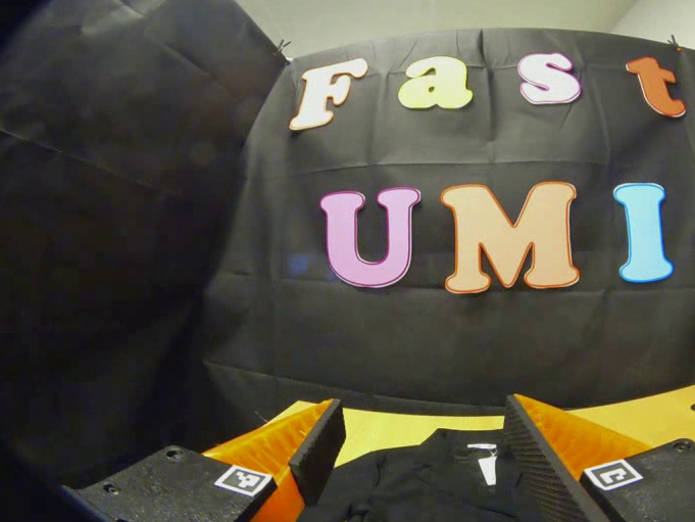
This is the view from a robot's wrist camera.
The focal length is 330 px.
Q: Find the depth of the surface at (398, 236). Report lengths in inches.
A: Close to 32.2in.
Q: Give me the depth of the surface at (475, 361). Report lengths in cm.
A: It's about 72.8cm away.
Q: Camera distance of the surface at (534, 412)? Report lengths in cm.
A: I'd say 11.0cm.
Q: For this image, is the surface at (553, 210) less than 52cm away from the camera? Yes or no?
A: no
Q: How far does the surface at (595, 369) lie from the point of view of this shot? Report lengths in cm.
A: Roughly 58.4cm from the viewpoint.
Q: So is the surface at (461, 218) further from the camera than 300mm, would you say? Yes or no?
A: yes
